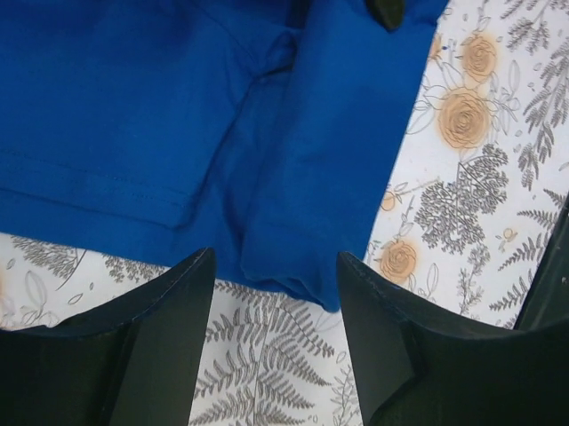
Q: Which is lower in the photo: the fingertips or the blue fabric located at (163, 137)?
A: In the photo, the fingertips appear lower than the blue fabric located at (163, 137).
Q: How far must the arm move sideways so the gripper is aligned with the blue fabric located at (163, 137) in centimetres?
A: 5.8 cm to the left, more or less.
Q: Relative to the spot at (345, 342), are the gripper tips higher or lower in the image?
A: In the image, the gripper tips appear higher than the spot at (345, 342).
